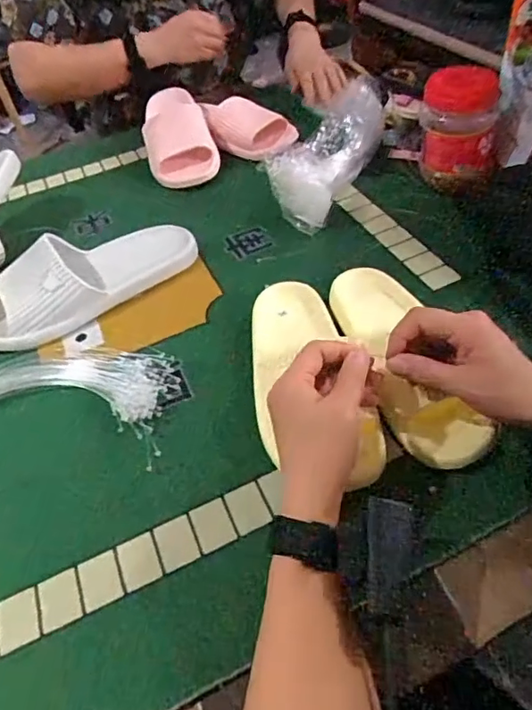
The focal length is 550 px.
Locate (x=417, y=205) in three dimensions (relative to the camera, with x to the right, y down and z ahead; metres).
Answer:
(0.196, -0.194, 0.693)

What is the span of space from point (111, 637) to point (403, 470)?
0.819 feet

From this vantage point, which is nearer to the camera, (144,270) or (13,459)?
(13,459)

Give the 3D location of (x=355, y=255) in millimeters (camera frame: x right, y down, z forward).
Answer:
(108, -120, 652)

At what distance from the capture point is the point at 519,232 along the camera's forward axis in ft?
2.038

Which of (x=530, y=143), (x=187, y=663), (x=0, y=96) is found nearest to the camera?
(x=187, y=663)

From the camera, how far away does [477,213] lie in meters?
0.657

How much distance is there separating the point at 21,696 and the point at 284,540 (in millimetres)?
204

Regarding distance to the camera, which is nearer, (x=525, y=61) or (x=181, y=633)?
(x=181, y=633)

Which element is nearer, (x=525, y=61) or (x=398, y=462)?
(x=398, y=462)

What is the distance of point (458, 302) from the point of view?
0.597m

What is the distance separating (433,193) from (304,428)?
0.423 meters

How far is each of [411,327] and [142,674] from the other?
1.009 ft

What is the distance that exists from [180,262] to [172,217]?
106 millimetres

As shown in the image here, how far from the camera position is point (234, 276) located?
0.670 m

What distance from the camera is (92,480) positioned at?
498mm

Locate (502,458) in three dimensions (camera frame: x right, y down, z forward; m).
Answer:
(0.190, 0.082, 0.448)

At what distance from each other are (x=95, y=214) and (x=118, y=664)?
1.932 feet

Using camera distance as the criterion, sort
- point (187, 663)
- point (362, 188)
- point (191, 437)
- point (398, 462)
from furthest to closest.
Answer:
point (362, 188) > point (191, 437) > point (398, 462) > point (187, 663)

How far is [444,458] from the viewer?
1.498ft

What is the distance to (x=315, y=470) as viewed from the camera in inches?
16.00

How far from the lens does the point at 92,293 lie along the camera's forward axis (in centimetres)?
61.6

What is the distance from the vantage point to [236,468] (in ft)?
1.617
